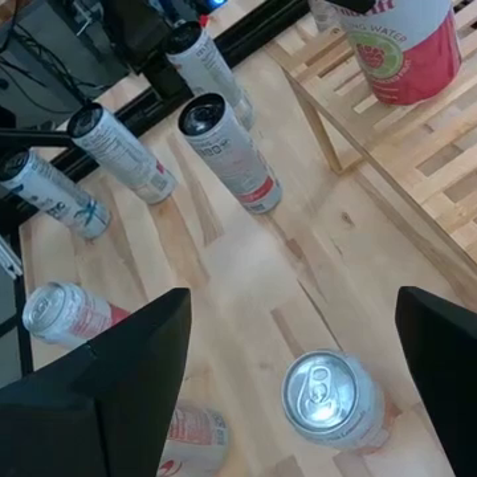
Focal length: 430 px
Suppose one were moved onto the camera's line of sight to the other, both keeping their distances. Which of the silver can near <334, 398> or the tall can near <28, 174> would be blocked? the tall can
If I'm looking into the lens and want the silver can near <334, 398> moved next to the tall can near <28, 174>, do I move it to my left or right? right
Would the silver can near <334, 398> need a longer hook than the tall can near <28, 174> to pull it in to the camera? no
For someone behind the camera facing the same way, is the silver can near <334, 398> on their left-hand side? no
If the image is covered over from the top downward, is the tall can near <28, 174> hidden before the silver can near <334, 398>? yes
